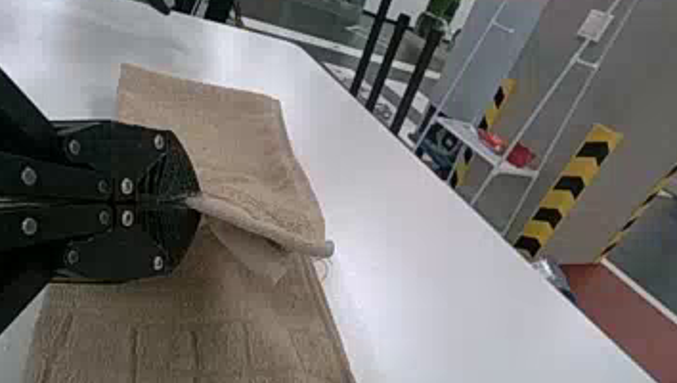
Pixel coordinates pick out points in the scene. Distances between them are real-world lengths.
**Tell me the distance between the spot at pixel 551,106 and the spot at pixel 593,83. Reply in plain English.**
The direct distance between the spot at pixel 551,106 and the spot at pixel 593,83 works out to 0.21 meters.

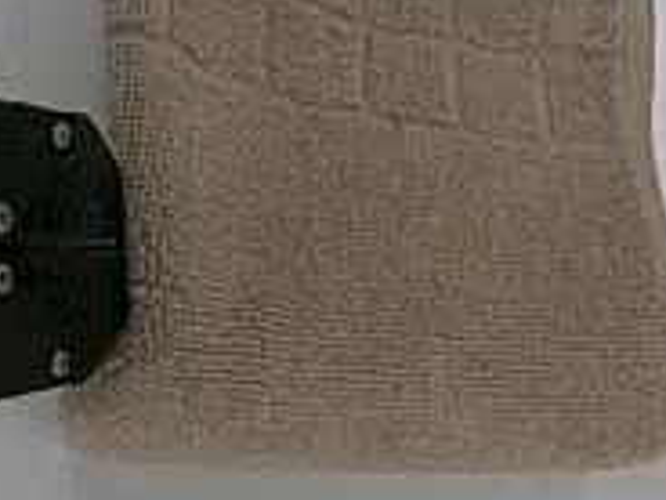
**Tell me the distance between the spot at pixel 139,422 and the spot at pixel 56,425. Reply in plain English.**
The direct distance between the spot at pixel 139,422 and the spot at pixel 56,425 works out to 0.04 meters.

